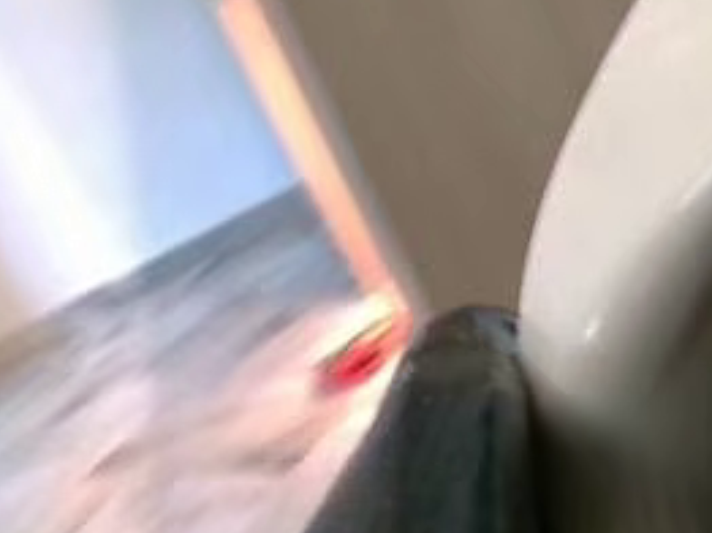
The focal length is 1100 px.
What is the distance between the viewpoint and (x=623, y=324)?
0.066 metres

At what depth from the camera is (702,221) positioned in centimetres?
6.2

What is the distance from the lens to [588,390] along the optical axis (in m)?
0.070

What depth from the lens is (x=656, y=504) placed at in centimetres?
7.3

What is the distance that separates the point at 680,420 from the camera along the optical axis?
2.71 inches
